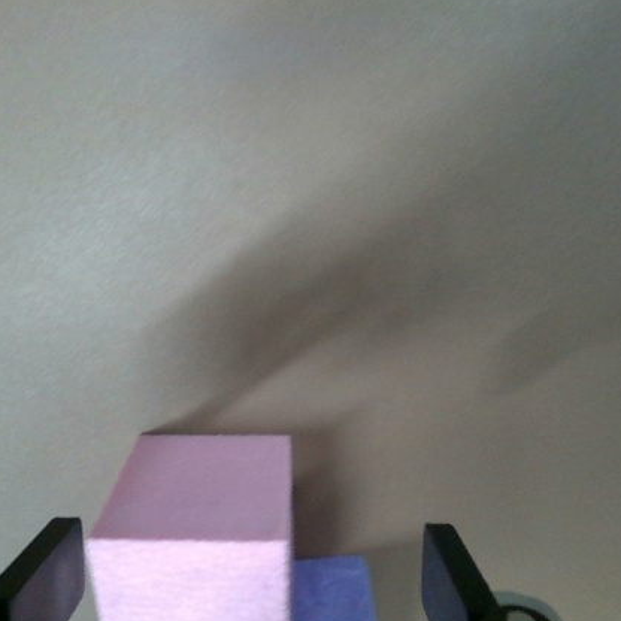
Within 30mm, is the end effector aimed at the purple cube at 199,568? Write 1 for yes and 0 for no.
1
